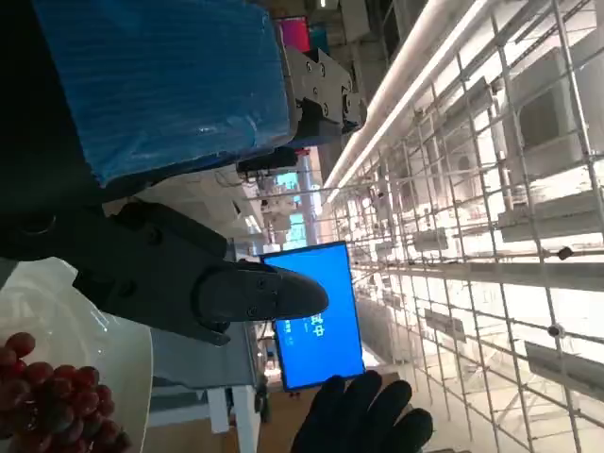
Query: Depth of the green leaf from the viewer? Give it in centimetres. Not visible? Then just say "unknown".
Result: unknown
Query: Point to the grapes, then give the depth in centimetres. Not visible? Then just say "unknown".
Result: (46, 401), 24.6 cm
